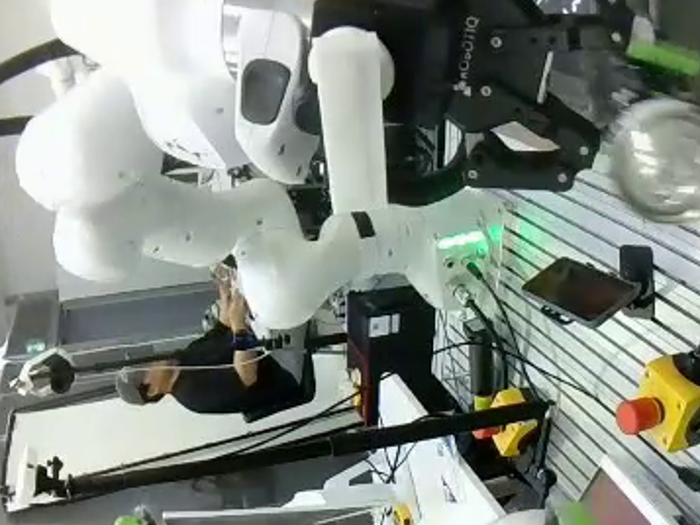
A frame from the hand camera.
Verify: the point at 355,345 has smaller depth from the camera than the point at 683,0. True or false?

False

is the point at 61,418 closer than 7100 millimeters to the camera
True or false?

True

Which is farther out, the point at 6,480 or the point at 471,114?

The point at 6,480

Please determine how far apart the point at 355,345 and the point at 551,382 are. Report lengths in millimetres.

1654 millimeters

Compared with the point at 551,382, is the point at 446,10 closer to the camera? True or false?

True

